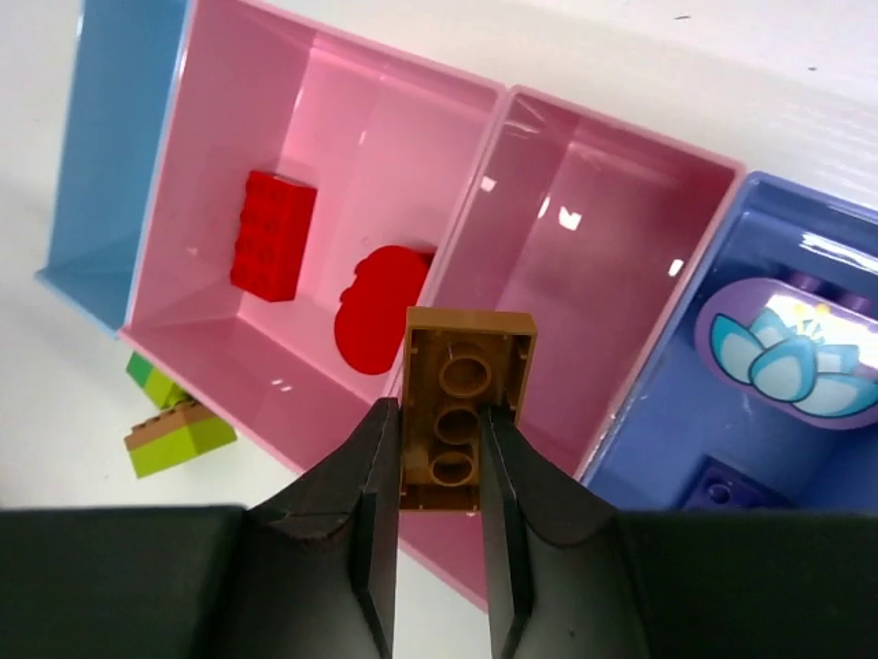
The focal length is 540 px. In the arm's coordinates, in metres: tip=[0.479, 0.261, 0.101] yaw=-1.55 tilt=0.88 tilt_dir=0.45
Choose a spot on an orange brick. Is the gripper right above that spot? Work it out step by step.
Orange brick: pixel (464, 368)
Spot straight below the gripper: (438, 414)
Error right in the image ~ 0.011 m
Error up in the image ~ 0.015 m
Image right, in the arm's axes = (cos(yaw), sin(yaw)) = (cos(-1.55), sin(-1.55)) = (0.021, -1.000)
Image up, in the arm's axes = (-sin(yaw), cos(yaw)) = (1.000, 0.021)
Move = error right * image right + error up * image up = 0.011 * (0.021, -1.000) + 0.015 * (1.000, 0.021) = (0.015, -0.011) m
New position = tip + move = (0.479, 0.261) + (0.015, -0.011) = (0.494, 0.250) m
Length of the move = sqrt(0.015**2 + (-0.011)**2) = 0.019 m
Lined up (within 0.02 m)? 0.019 < 0.02, so yes
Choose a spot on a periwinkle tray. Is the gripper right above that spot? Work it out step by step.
Periwinkle tray: pixel (668, 412)
Spot straight below the gripper: (438, 414)
Error right in the image ~ 0.052 m
Error up in the image ~ -0.016 m
Image right, in the arm's axes = (cos(yaw), sin(yaw)) = (cos(-1.55), sin(-1.55)) = (0.021, -1.000)
Image up, in the arm's axes = (-sin(yaw), cos(yaw)) = (1.000, 0.021)
Move = error right * image right + error up * image up = 0.052 * (0.021, -1.000) + (-0.016) * (1.000, 0.021) = (-0.015, -0.052) m
New position = tip + move = (0.479, 0.261) + (-0.015, -0.052) = (0.464, 0.209) m
Length of the move = sqrt((-0.015)**2 + (-0.052)**2) = 0.054 m
Lined up (within 0.02 m)? 0.054 >= 0.02, so no
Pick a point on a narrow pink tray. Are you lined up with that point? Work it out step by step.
Narrow pink tray: pixel (604, 247)
Spot straight below the gripper: (438, 414)
Error right in the image ~ 0.024 m
Error up in the image ~ 0.053 m
Image right, in the arm's axes = (cos(yaw), sin(yaw)) = (cos(-1.55), sin(-1.55)) = (0.021, -1.000)
Image up, in the arm's axes = (-sin(yaw), cos(yaw)) = (1.000, 0.021)
Move = error right * image right + error up * image up = 0.024 * (0.021, -1.000) + 0.053 * (1.000, 0.021) = (0.054, -0.023) m
New position = tip + move = (0.479, 0.261) + (0.054, -0.023) = (0.533, 0.238) m
Length of the move = sqrt(0.054**2 + (-0.023)**2) = 0.059 m
Lined up (within 0.02 m)? 0.059 >= 0.02, so no
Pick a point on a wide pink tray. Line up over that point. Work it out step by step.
Wide pink tray: pixel (372, 165)
Spot straight below the gripper: (438, 414)
Error right in the image ~ -0.090 m
Error up in the image ~ 0.098 m
Image right, in the arm's axes = (cos(yaw), sin(yaw)) = (cos(-1.55), sin(-1.55)) = (0.021, -1.000)
Image up, in the arm's axes = (-sin(yaw), cos(yaw)) = (1.000, 0.021)
Move = error right * image right + error up * image up = -0.090 * (0.021, -1.000) + 0.098 * (1.000, 0.021) = (0.096, 0.092) m
New position = tip + move = (0.479, 0.261) + (0.096, 0.092) = (0.575, 0.353) m
Length of the move = sqrt(0.096**2 + 0.092**2) = 0.133 m
Already lined up (within 0.02 m)? 0.133 >= 0.02, so no
